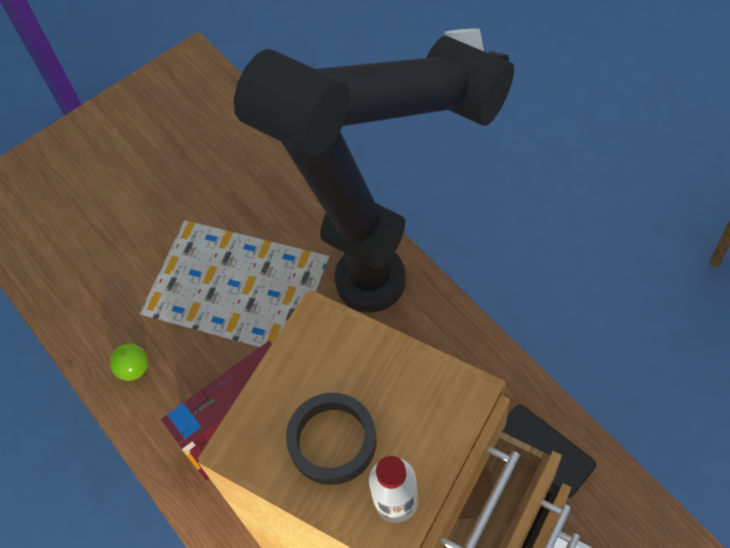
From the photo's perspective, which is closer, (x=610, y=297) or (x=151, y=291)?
(x=151, y=291)

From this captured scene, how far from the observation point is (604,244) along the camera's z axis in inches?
100.71

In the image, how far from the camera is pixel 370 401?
109.4cm

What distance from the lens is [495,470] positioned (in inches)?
48.71

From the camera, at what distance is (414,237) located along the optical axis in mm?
2615

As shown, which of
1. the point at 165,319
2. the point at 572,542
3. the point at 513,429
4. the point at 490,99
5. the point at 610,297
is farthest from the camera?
the point at 610,297

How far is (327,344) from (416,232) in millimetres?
1514

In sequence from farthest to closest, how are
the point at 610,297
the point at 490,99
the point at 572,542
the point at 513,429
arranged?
1. the point at 610,297
2. the point at 513,429
3. the point at 490,99
4. the point at 572,542

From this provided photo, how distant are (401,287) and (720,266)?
1193 millimetres

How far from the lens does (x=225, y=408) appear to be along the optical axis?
1.457 meters

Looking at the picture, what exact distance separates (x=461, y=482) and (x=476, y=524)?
5.5 cm

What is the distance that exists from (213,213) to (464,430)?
91.2 centimetres

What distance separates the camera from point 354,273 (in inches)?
64.64

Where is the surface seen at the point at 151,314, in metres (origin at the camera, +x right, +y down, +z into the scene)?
(-0.391, 0.074, 1.734)

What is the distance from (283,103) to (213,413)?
554 millimetres

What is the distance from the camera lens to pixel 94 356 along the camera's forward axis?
170.2cm

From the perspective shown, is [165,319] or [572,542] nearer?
[572,542]

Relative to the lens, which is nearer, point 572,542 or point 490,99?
point 572,542

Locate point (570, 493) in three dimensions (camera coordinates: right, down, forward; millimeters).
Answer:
(327, 349, 1509)

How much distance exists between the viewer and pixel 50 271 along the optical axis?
5.891ft

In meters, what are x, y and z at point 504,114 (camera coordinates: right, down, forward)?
(0.410, -0.469, 2.794)

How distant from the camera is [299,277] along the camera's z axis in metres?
1.748

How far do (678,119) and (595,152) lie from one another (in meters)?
0.270
